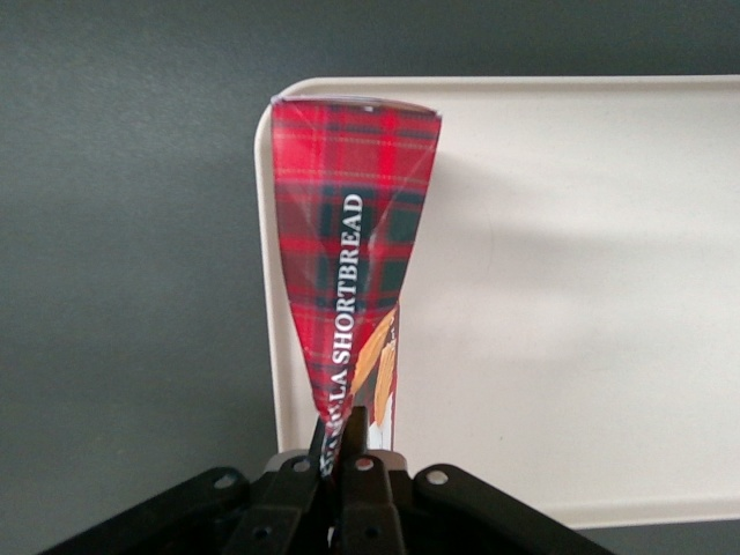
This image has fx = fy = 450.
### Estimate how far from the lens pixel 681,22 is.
Approximately 0.227 m.

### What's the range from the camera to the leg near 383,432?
No leg in view.

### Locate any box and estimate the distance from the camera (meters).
347,266, 0.106 m

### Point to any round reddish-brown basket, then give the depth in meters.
No round reddish-brown basket in view.

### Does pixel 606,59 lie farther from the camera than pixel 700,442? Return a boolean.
False

